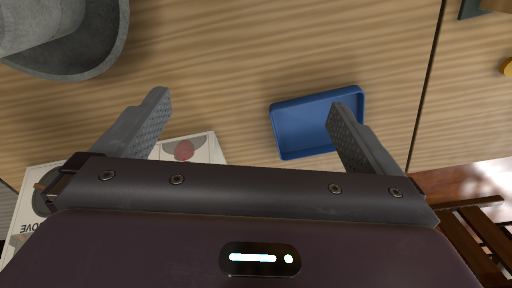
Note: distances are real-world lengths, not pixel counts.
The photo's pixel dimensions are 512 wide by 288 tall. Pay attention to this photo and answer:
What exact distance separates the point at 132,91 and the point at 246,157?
0.809ft

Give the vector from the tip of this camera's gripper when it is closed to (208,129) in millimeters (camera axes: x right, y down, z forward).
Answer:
(-90, -2, 284)

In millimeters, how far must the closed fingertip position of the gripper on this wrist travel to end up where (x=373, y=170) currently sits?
89

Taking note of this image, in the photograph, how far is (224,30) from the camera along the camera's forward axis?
34.0 centimetres

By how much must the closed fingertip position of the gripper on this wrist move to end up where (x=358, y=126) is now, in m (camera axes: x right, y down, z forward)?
(0.063, 0.016, -0.028)

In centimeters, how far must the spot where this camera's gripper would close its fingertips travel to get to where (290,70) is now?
24.4

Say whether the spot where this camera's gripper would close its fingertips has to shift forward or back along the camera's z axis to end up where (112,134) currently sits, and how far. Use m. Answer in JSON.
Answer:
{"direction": "back", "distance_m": 0.057}

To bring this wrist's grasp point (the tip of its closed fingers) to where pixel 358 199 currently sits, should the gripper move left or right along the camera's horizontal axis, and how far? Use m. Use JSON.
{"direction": "right", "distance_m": 0.035}

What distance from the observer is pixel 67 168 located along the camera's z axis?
8.2 centimetres

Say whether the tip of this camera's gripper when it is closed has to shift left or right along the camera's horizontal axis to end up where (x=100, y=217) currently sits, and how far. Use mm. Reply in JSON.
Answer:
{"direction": "left", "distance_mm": 36}

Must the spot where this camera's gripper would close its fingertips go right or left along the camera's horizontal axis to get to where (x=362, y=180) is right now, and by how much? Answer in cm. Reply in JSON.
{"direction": "right", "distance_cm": 4.0}

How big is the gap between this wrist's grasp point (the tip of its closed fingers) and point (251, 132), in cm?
29.0

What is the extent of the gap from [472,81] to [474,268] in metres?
1.797

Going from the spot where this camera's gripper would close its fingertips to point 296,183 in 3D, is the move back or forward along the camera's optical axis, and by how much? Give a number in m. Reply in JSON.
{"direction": "back", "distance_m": 0.087}

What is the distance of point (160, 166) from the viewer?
7.5cm

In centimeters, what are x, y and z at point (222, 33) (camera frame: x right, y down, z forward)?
(-5.0, -16.6, 34.3)

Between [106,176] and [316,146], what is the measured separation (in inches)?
16.98

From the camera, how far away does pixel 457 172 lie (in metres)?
1.681

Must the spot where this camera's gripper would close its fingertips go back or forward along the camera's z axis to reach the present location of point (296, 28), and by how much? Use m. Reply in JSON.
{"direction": "forward", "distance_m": 0.178}

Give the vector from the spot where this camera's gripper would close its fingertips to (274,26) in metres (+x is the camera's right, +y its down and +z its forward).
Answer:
(0.030, -0.148, 0.176)
